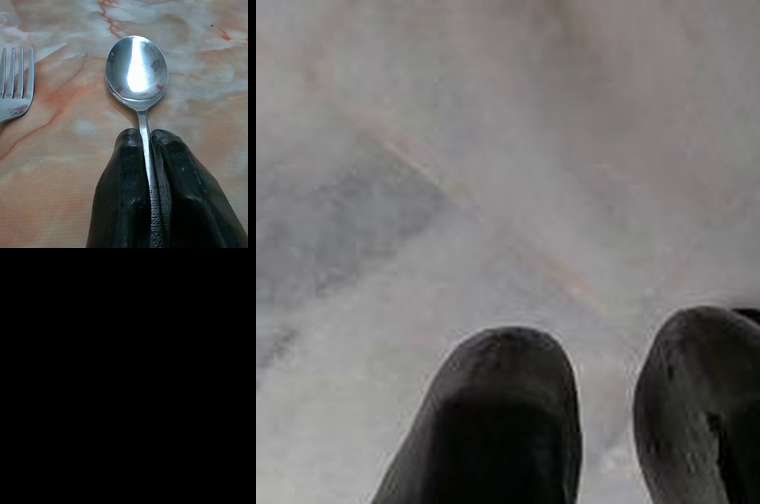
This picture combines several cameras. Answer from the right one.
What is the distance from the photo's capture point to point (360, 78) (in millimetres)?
713

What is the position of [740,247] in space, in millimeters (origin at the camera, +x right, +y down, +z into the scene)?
(149, -2, 666)

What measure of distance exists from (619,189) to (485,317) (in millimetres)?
121

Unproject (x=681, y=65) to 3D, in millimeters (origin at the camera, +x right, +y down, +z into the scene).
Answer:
(113, -120, 679)

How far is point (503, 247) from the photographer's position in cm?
69.0

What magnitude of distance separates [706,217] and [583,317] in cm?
10.2

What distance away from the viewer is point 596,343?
677mm

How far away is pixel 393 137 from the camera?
0.707m

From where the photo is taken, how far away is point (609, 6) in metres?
0.688

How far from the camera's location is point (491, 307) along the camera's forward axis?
0.690m

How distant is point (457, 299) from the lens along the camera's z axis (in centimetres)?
69.4

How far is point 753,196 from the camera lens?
66.6 centimetres

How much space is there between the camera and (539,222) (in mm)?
687

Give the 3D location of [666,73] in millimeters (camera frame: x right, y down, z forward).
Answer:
(103, -115, 680)
